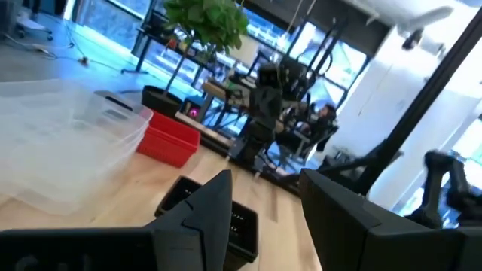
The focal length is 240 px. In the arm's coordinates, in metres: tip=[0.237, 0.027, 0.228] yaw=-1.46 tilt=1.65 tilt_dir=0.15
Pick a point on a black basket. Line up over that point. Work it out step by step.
Black basket: at (242, 254)
Going straight down, the gripper lands: below the picture
Error right in the picture ≈ 0.083 m
Error up in the picture ≈ 0.184 m
Picture right, in the arm's axes = (cos(yaw), sin(yaw)) = (cos(-1.46), sin(-1.46)) = (0.111, -0.994)
Picture up, in the arm's axes = (-sin(yaw), cos(yaw)) = (0.994, 0.111)
Move = error right × picture right + error up × picture up = 0.083 × (0.111, -0.994) + 0.184 × (0.994, 0.111) = (0.192, -0.062) m
New position = tip + move = (0.237, 0.027) + (0.192, -0.062) = (0.429, -0.035) m
Distance to move = √(0.192² + (-0.062)²) = 0.202 m
Already lined up (within 0.02 m)? 0.202 ≥ 0.02, so no
